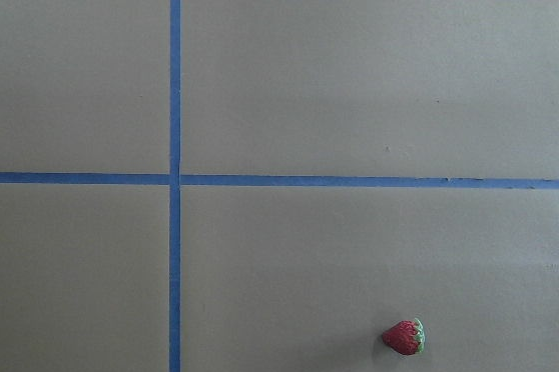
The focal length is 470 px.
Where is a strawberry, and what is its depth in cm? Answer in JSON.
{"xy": [406, 337], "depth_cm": 41.7}
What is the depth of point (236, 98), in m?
0.45
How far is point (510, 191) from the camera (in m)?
0.47
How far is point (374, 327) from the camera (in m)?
0.44
